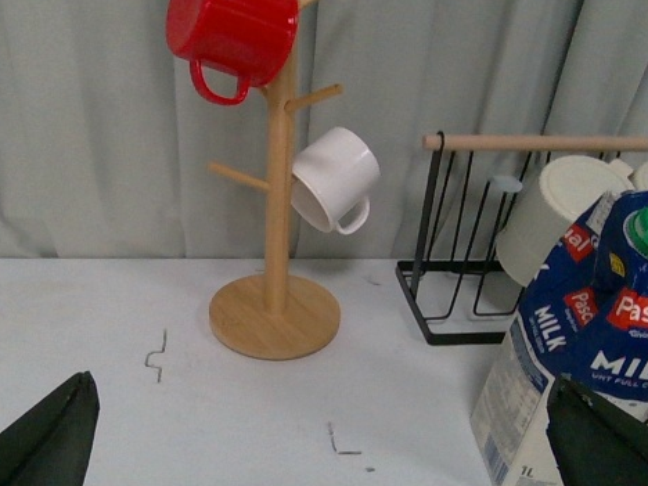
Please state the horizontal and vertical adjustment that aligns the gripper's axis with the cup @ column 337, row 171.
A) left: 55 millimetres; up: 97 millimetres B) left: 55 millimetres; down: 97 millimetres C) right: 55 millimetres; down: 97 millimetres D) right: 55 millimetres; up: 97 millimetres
C
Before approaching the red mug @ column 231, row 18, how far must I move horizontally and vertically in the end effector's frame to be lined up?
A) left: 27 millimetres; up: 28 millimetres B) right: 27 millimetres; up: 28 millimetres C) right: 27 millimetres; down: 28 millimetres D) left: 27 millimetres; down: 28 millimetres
A
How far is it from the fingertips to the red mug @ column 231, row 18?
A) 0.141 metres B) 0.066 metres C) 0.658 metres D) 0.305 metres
D
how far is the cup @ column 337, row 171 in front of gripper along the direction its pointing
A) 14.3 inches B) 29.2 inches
A
